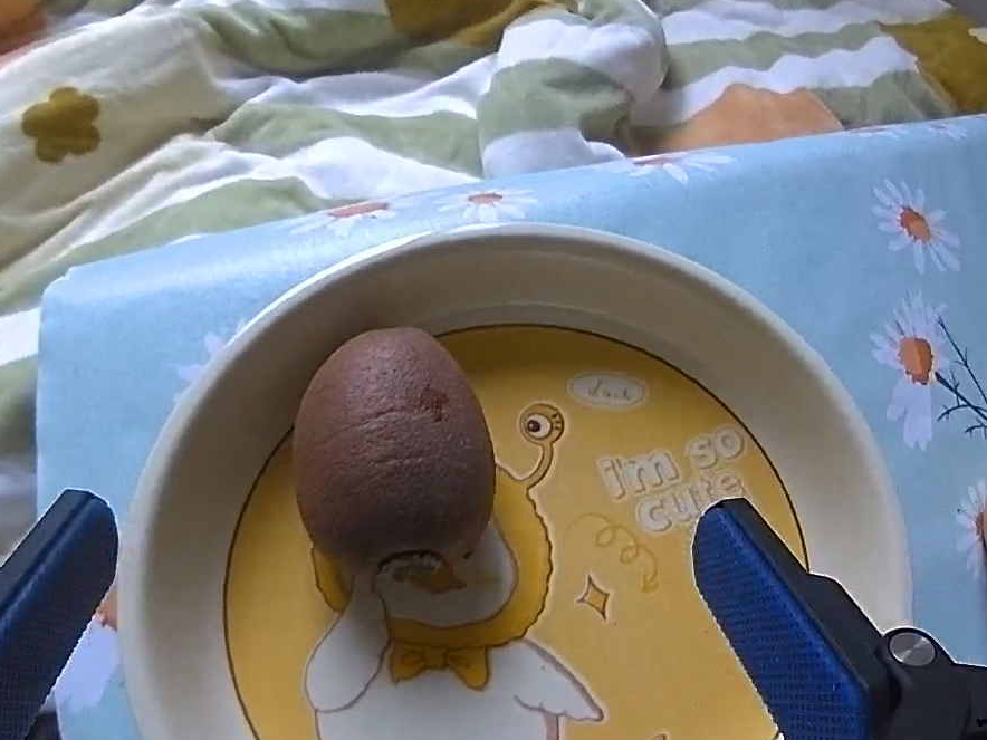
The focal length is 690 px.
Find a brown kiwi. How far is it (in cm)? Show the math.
Location: (391, 453)
Opposite edges: (293, 462), (487, 430)
Span in the image = sqrt((487 - 293)**2 + (462 - 430)**2) = 197 px
Actual span ~ 4.6 cm
Distance from the camera = focal length * actual span / span in the image = 690 * 4.6 / 197 = 16.1 cm
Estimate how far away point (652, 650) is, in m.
0.156
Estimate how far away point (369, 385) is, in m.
0.160
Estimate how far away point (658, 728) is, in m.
0.144
